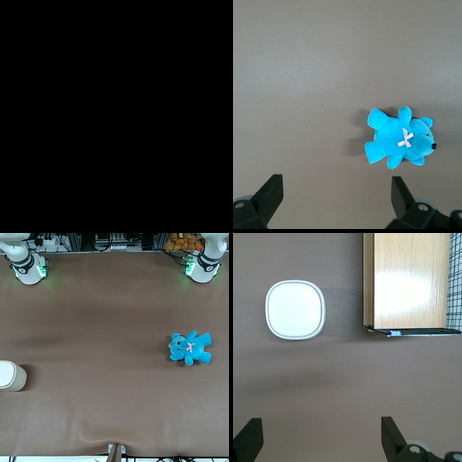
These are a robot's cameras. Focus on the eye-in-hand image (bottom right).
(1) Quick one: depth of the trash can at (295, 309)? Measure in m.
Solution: 0.441 m.
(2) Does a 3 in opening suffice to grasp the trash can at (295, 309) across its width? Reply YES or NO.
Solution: NO.
